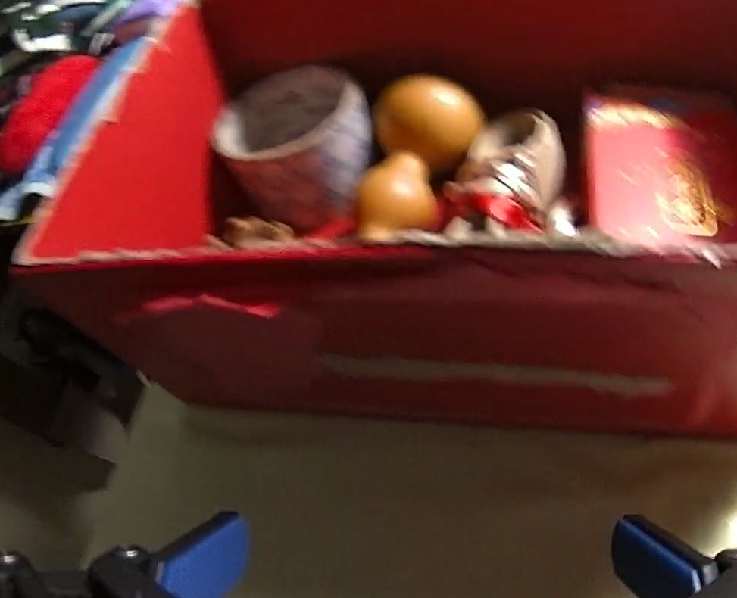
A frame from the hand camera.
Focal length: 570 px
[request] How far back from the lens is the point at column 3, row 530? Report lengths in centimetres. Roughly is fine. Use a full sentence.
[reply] Measured from the camera, the point at column 3, row 530 is 133 centimetres away.
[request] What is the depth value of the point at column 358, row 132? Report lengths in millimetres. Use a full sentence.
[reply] Seen from the camera, the point at column 358, row 132 lies at a depth of 301 millimetres.
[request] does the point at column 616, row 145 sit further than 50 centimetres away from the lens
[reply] No
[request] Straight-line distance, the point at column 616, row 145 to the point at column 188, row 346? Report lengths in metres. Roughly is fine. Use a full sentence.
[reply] From the point at column 616, row 145 to the point at column 188, row 346 it is 0.21 metres.
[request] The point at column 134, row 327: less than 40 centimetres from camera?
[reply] Yes
